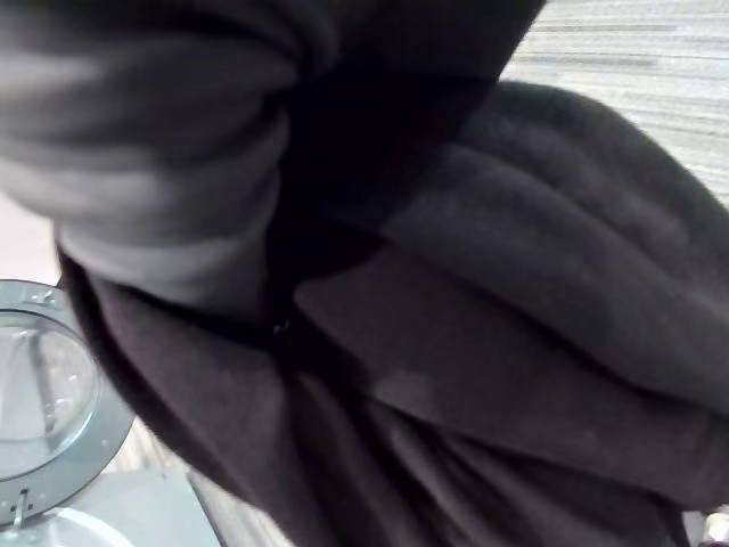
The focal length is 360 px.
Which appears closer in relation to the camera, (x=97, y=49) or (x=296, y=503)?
(x=97, y=49)

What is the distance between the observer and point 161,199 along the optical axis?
5.9 cm

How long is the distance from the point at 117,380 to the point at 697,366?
12.9 cm

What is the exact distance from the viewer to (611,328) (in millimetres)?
76

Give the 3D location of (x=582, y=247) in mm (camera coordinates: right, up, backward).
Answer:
(46, 9, -74)

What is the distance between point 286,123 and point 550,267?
5.8 centimetres

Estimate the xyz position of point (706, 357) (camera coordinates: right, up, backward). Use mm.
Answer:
(79, -14, -80)

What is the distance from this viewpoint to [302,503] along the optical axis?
74 mm

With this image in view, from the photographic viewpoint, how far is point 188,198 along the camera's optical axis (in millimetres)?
60

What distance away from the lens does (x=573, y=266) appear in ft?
0.239

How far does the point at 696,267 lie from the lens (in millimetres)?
87

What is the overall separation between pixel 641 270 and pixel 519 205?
0.102 feet

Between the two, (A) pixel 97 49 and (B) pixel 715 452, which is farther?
(B) pixel 715 452

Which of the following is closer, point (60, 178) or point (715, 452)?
point (60, 178)

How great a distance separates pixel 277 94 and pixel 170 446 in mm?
80

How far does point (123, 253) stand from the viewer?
0.226 feet

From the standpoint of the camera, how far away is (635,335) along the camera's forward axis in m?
0.077

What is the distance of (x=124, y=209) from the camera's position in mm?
60

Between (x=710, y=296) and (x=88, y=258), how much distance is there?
0.138 meters

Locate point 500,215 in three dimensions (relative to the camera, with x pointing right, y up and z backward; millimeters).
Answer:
(29, 16, -72)
